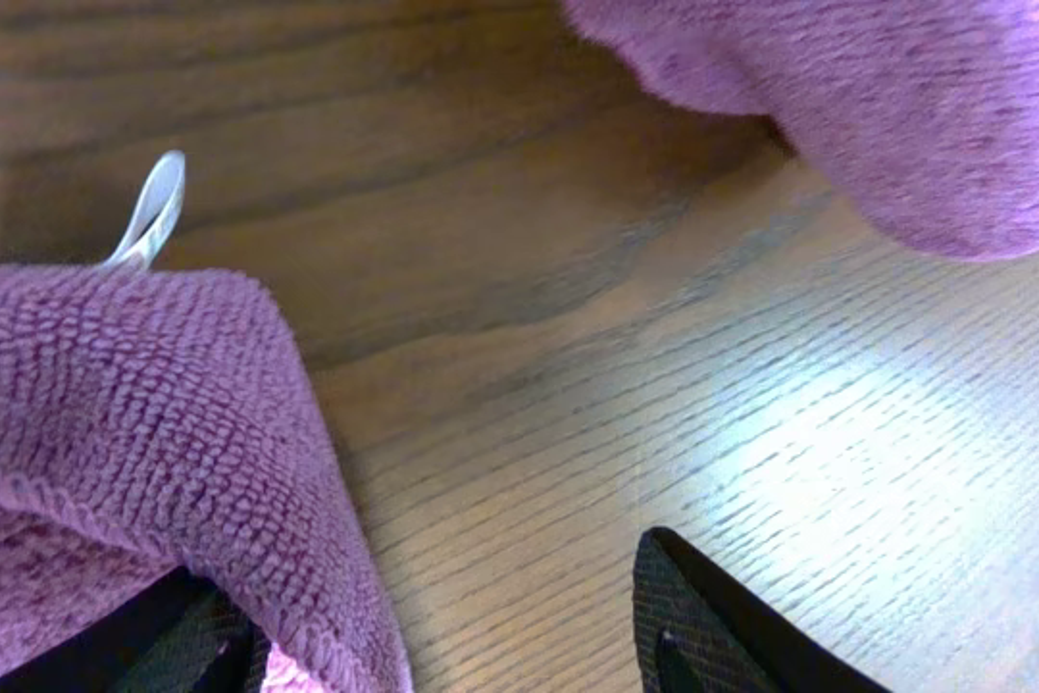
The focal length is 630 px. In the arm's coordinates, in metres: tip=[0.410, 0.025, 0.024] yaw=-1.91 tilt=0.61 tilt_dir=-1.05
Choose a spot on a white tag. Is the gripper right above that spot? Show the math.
White tag: pixel (160, 201)
Spot straight below the gripper: (386, 520)
Error right in the picture ≈ -0.041 m
Error up in the picture ≈ 0.060 m
Picture right, in the arm's axes = (cos(yaw), sin(yaw)) = (cos(-1.91), sin(-1.91)) = (-0.333, -0.943)
Picture up, in the arm's axes = (-sin(yaw), cos(yaw)) = (0.943, -0.333)
Move = error right × picture right + error up × picture up = -0.041 × (-0.333, -0.943) + 0.060 × (0.943, -0.333) = (0.070, 0.019) m
Goal = tip + move = (0.410, 0.025) + (0.070, 0.019) = (0.480, 0.044) m
Distance to move = √(0.070² + 0.019²) = 0.073 m
Lined up (within 0.02 m)? 0.073 ≥ 0.02, so no
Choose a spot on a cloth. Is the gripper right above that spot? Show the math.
Cloth: pixel (87, 439)
Spot straight below the gripper: (386, 520)
Error right in the picture ≈ -0.049 m
Error up in the picture ≈ 0.022 m
Picture right, in the arm's axes = (cos(yaw), sin(yaw)) = (cos(-1.91), sin(-1.91)) = (-0.333, -0.943)
Picture up, in the arm's axes = (-sin(yaw), cos(yaw)) = (0.943, -0.333)
Move = error right × picture right + error up × picture up = -0.049 × (-0.333, -0.943) + 0.022 × (0.943, -0.333) = (0.037, 0.039) m
Goal = tip + move = (0.410, 0.025) + (0.037, 0.039) = (0.447, 0.064) m
Distance to move = √(0.037² + 0.039²) = 0.054 m
Lined up (within 0.02 m)? 0.054 ≥ 0.02, so no
